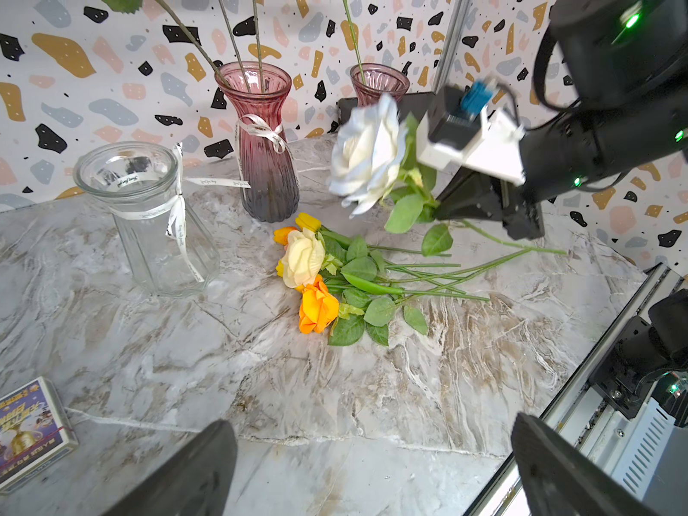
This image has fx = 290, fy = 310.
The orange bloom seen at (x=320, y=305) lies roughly 31.3 centimetres from the fingertips.
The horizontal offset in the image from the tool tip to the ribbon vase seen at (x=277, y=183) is 15.7 centimetres left.
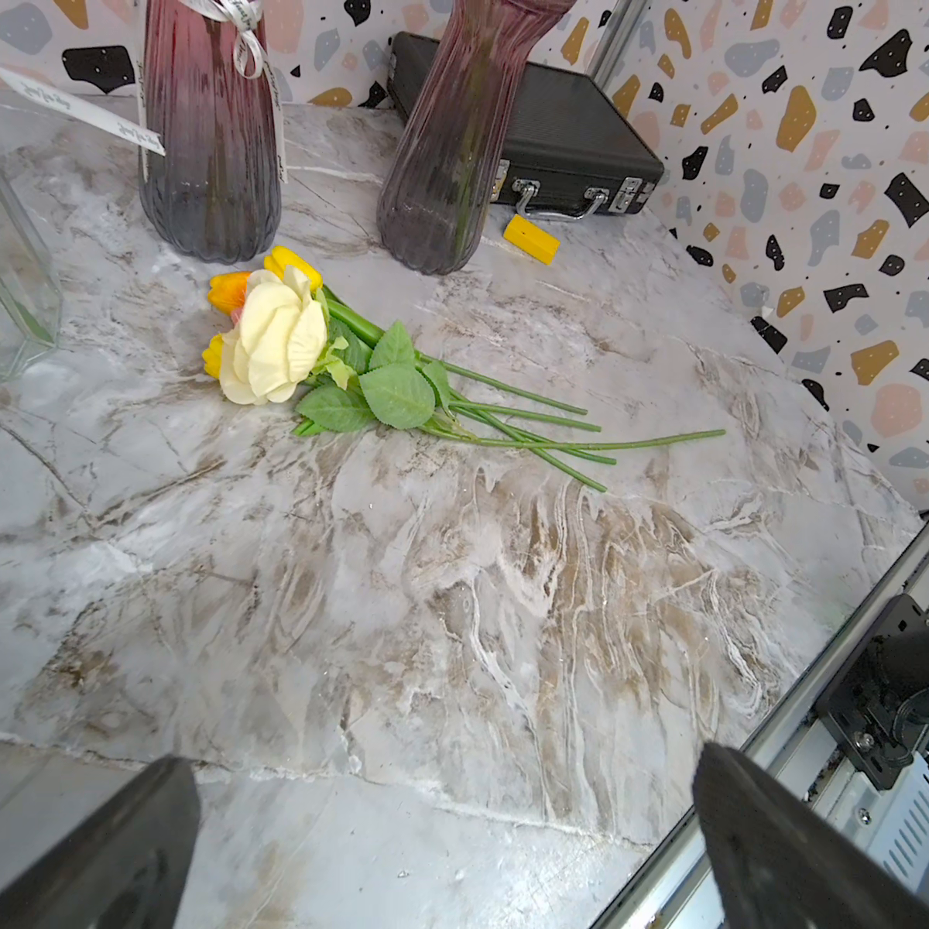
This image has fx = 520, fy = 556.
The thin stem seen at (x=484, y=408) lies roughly 35.7 centimetres from the fingertips.
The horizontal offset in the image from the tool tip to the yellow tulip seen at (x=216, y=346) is 14.8 centimetres left.
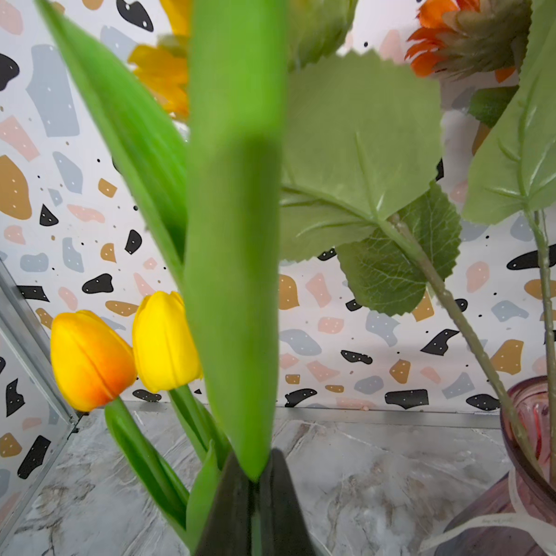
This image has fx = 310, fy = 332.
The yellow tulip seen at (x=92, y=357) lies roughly 8.5 centimetres from the fingertips.
